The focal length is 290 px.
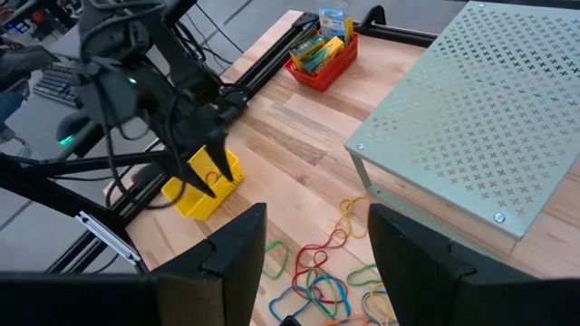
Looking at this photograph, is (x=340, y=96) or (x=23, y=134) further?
(x=23, y=134)

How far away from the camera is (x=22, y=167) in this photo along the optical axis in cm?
49.4

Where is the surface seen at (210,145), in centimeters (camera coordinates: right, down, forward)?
(-11.8, -2.9, 43.8)

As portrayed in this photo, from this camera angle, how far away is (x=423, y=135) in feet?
1.187

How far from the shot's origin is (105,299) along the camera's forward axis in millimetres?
35

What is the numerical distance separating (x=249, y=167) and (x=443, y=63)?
0.403m

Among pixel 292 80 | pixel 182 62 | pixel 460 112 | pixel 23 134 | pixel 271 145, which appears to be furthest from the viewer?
pixel 23 134

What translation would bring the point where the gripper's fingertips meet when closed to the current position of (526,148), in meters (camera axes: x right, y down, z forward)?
(0.240, -0.036, 0.198)

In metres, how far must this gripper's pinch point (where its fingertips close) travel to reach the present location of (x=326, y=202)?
0.416

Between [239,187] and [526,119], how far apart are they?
47.7cm

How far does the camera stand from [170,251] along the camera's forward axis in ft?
1.926

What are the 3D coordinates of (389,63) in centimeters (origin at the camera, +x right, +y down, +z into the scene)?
(21.7, -22.1, 64.1)

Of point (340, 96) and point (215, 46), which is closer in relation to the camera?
point (340, 96)

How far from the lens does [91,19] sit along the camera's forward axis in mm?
371

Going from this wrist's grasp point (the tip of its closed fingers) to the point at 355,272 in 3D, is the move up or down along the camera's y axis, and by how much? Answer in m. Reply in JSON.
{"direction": "down", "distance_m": 0.142}

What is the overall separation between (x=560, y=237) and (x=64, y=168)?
78.1 cm

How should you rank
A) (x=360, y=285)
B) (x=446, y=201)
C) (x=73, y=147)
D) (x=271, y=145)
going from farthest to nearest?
(x=73, y=147)
(x=271, y=145)
(x=360, y=285)
(x=446, y=201)

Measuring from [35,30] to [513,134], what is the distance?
14.165 feet

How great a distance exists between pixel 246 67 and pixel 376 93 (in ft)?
1.305

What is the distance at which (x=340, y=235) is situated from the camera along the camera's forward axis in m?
0.477

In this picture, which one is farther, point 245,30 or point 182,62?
point 245,30

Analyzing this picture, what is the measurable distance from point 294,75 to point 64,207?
548 millimetres

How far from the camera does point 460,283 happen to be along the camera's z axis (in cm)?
5.7

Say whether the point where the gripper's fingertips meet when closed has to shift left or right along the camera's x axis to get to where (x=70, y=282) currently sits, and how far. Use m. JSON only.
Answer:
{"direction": "left", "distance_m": 0.037}

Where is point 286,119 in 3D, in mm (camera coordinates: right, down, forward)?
(-8, -104, 669)

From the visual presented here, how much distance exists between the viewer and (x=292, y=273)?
47.2 cm

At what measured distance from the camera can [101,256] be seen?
2.156 ft
